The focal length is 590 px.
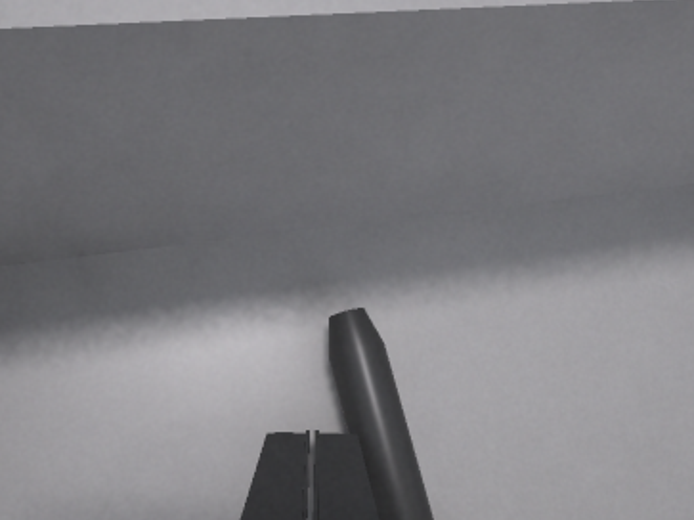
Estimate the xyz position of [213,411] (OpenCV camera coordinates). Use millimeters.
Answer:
(-24, 27, 103)

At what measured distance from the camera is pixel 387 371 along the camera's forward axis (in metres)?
0.101

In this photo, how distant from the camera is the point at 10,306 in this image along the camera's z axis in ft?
0.332

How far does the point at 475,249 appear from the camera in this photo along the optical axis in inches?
4.80

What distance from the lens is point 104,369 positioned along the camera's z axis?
0.101 metres

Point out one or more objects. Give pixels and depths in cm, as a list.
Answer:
- plug (387, 459): 9.6 cm

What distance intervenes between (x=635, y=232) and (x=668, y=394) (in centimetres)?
3.5

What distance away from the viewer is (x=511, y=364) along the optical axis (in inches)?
4.57

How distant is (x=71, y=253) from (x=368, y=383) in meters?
0.057

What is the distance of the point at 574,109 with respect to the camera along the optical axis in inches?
3.44

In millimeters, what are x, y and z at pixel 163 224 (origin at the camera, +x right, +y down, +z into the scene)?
(-31, -6, 99)

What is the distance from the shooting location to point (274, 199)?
0.321 ft

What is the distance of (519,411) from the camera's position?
0.114 metres

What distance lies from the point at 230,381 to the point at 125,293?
25mm
